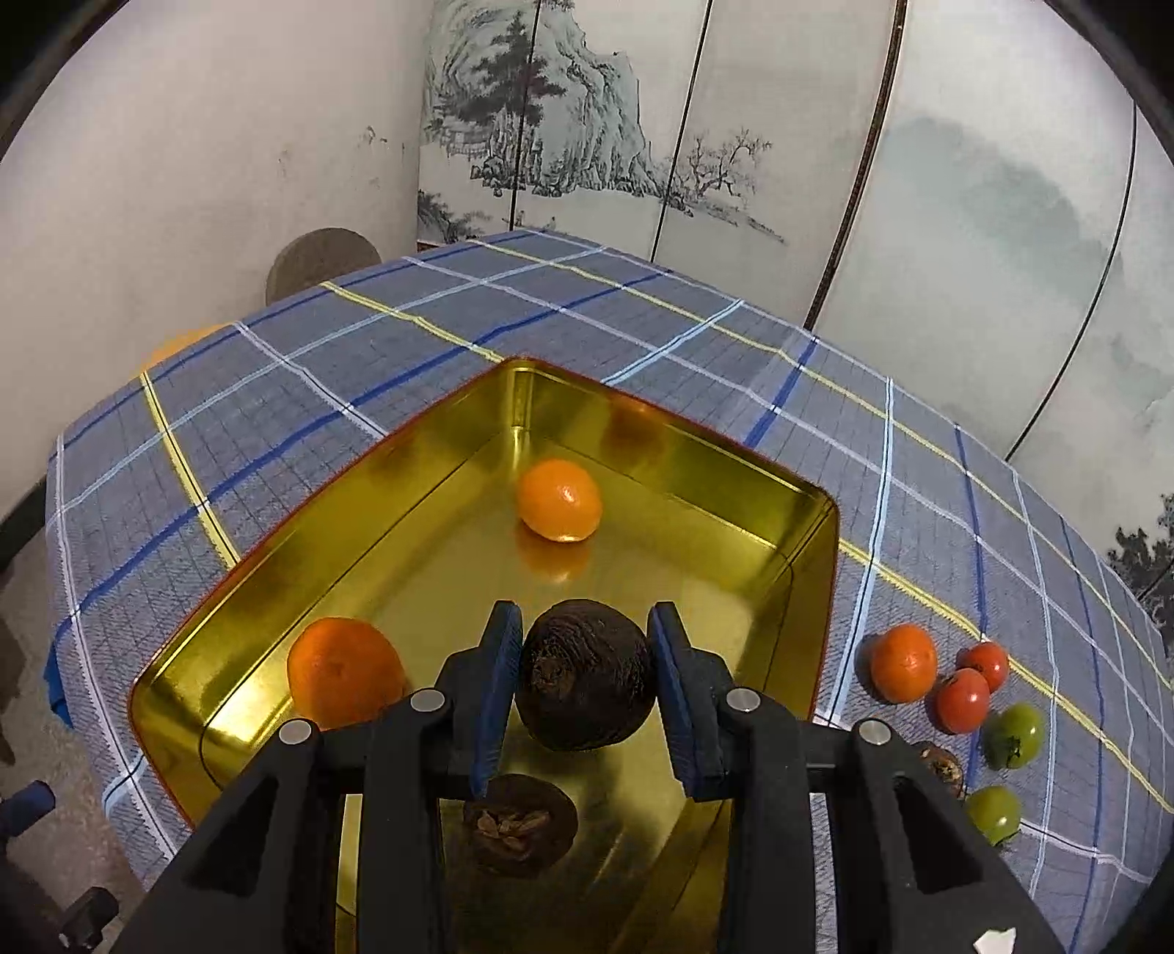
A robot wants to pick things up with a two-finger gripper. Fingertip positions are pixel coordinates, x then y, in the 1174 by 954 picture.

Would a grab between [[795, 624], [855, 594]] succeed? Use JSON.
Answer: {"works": false, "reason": "misses"}

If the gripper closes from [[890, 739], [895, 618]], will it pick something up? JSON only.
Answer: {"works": true}

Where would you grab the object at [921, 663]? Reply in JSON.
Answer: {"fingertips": [[864, 624], [919, 724]]}

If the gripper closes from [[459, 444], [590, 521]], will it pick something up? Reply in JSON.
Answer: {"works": false, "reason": "finger_hits_object"}

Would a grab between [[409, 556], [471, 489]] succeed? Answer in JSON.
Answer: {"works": false, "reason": "misses"}

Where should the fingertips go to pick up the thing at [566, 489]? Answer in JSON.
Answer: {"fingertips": [[493, 543], [614, 503]]}

